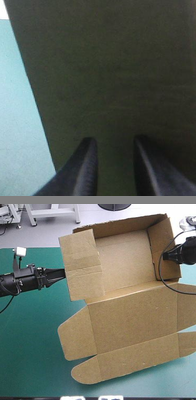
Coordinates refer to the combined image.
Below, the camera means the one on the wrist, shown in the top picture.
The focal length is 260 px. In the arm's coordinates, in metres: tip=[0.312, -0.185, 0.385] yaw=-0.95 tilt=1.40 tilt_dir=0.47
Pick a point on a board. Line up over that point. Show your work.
Board: pixel (120, 52)
Where the gripper would land: (115, 154)
Gap right in the picture ~ -0.029 m
Gap up in the picture ~ 0.012 m
Picture right, in the arm's axes = (cos(yaw), sin(yaw)) = (cos(-0.95), sin(-0.95)) = (0.582, -0.813)
Picture up, in the arm's axes = (-sin(yaw), cos(yaw)) = (0.813, 0.582)
Move = gap right * picture right + gap up * picture up = -0.029 * (0.582, -0.813) + 0.012 * (0.813, 0.582) = (-0.007, 0.031) m
Goal = tip + move = (0.312, -0.185) + (-0.007, 0.031) = (0.305, -0.154) m
Length of the move = sqrt((-0.007)**2 + 0.031**2) = 0.032 m
Lined up before moving (within 0.02 m)? 0.032 >= 0.02, so no
